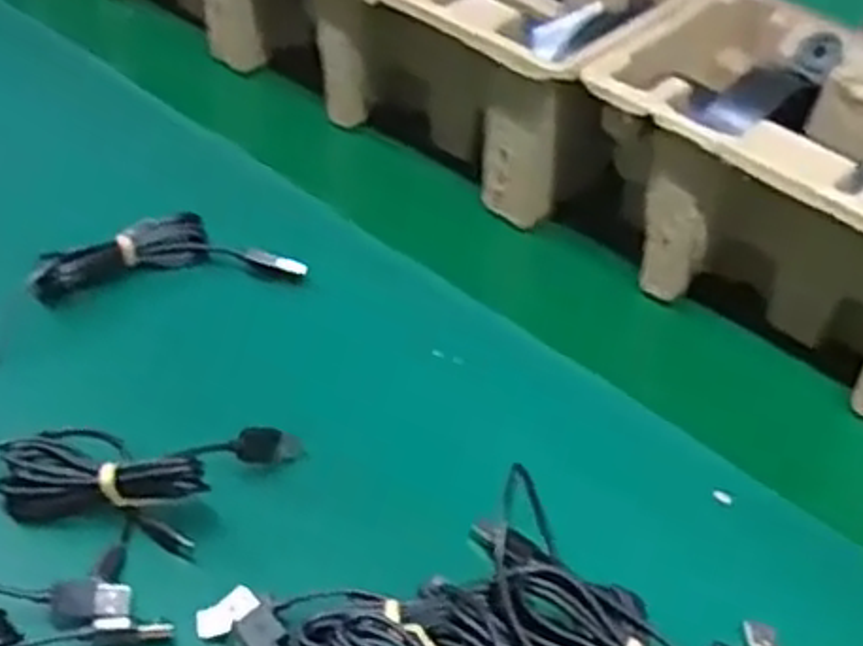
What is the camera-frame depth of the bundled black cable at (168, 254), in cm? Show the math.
Opposite edges: (30, 289), (306, 265)
Actual span across the view ≈ 14.5 cm
Span in pixels = sqrt((306 - 30)^2 + (289 - 265)^2) = 277 px
Focal length ≈ 1140 px
Depth = focal length * actual span / span in pixels = 1140 * 14.5 / 277 = 59.7 cm
